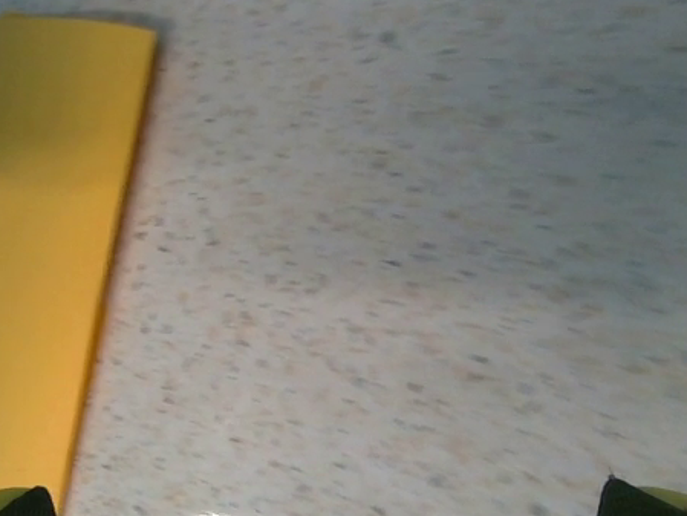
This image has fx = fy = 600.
Input: Which is nearest the camera out of point (415,68) and point (161,359)?
[A] point (415,68)
[B] point (161,359)
Output: A
Input: how far apart point (502,155) and point (386,75)
[A] 7.7 cm
[B] 2.5 cm
[C] 13.7 cm
[D] 4.4 cm
Output: D
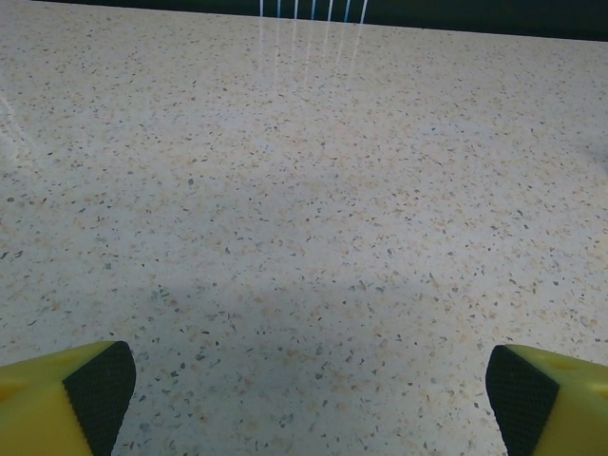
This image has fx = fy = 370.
Input: Which is nearest the camera out of point (339,190) and point (549,427)?
[A] point (549,427)
[B] point (339,190)
Output: A
Input: how far apart point (257,387) and point (549,427)
[A] 11.5 cm
[B] 6.3 cm
[C] 3.4 cm
Output: A
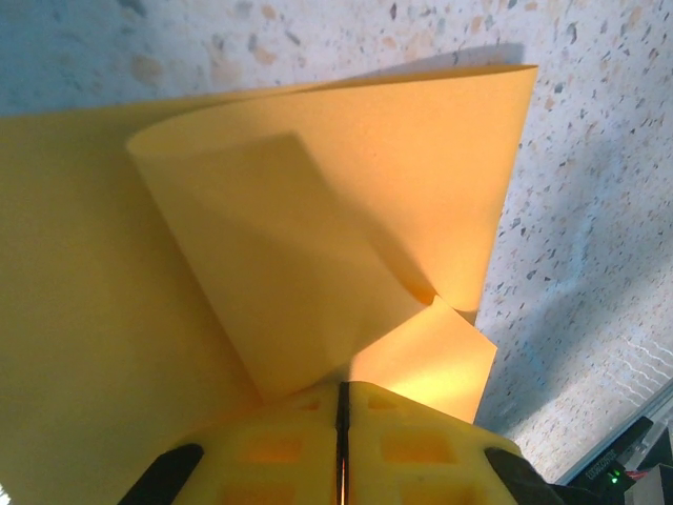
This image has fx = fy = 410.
Input: Which is nearest the camera out of point (635,385) and point (56,465)?
[A] point (56,465)
[B] point (635,385)
Output: A
Input: how far apart point (635,385) and point (80,120)
[A] 72.6 cm
[B] 39.1 cm
Output: B
